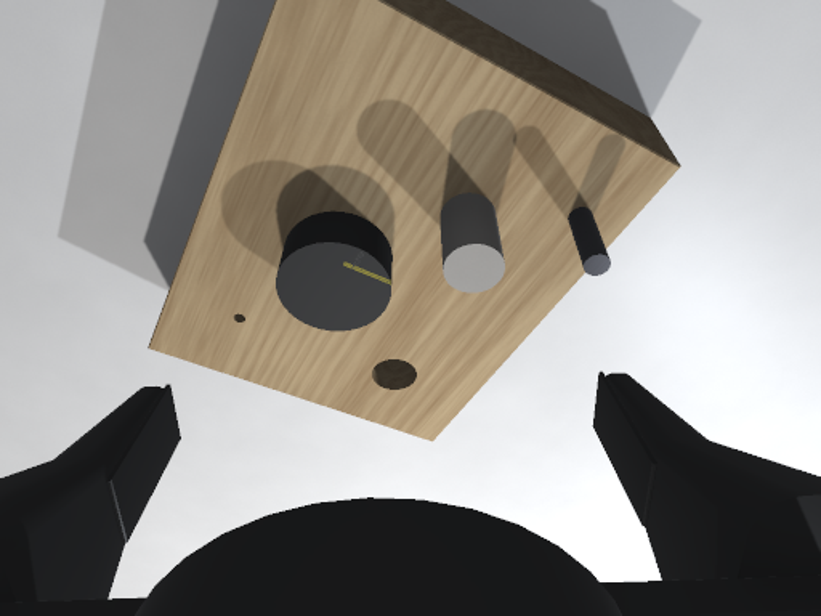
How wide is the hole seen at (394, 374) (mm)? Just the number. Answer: 19
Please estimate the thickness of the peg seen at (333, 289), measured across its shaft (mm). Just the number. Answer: 39
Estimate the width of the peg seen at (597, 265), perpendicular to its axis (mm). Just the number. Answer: 8
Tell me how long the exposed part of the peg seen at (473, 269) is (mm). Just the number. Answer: 29
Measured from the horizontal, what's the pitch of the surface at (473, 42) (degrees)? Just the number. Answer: 89
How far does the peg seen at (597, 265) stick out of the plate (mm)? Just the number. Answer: 26
